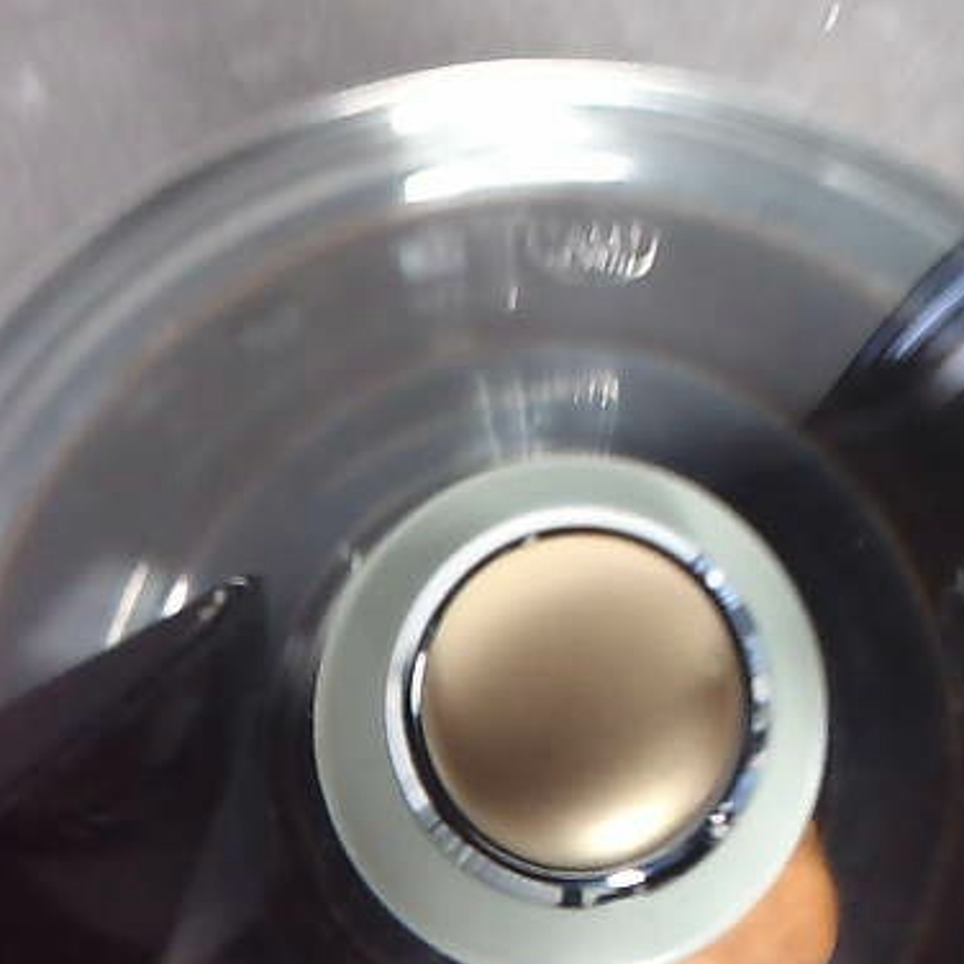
depth reading for the knob:
6 inches
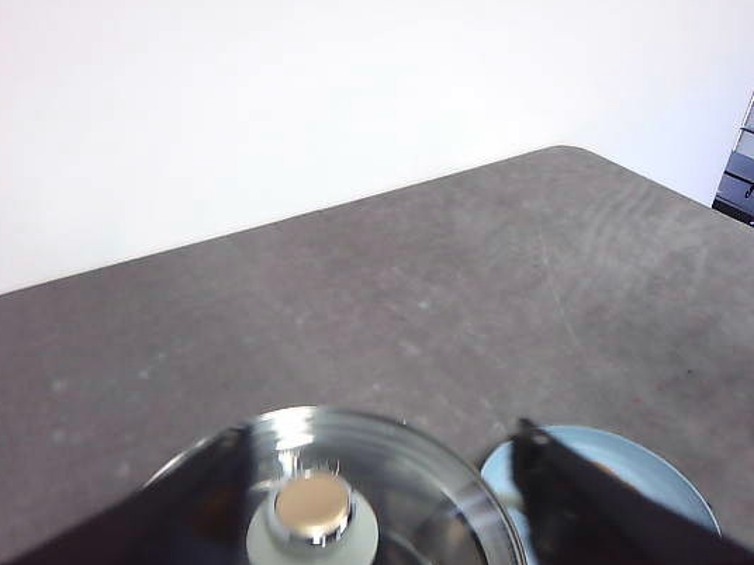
depth reading for the lid knob:
13 inches
